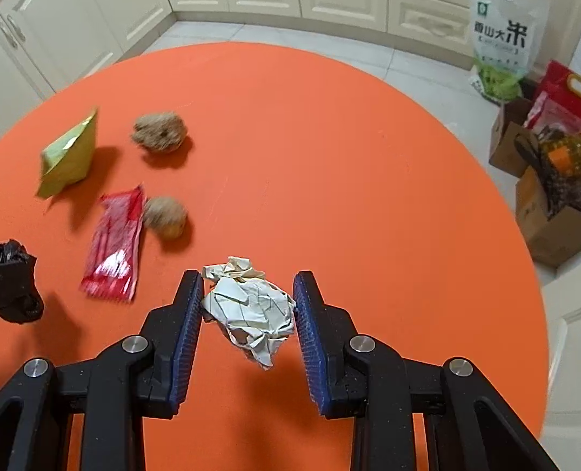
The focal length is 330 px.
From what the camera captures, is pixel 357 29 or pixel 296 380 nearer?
pixel 296 380

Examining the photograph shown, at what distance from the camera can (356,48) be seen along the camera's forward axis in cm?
128.6

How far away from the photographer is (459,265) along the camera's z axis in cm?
16.6

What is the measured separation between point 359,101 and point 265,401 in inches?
7.84

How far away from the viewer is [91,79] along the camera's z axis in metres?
0.286

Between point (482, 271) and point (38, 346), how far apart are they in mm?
273

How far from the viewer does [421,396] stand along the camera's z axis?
7.2cm

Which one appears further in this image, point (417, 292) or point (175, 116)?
point (175, 116)

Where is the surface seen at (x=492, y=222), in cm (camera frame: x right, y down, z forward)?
(12.1, -0.4, 17.4)

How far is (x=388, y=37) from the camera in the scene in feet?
3.993

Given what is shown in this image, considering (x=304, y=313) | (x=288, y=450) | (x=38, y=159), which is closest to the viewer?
(x=304, y=313)

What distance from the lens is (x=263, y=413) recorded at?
0.477ft

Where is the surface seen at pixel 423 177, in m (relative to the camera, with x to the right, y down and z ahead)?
(0.082, -0.033, 0.191)

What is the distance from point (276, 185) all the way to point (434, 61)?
1.398m

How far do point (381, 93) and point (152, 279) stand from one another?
20.0cm

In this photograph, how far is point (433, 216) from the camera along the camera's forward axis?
18.0 cm

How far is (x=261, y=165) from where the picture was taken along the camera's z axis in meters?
0.206

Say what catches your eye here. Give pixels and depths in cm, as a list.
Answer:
- rice bag (506,40): 85.4 cm
- crumpled white paper ball (252,309): 10.3 cm
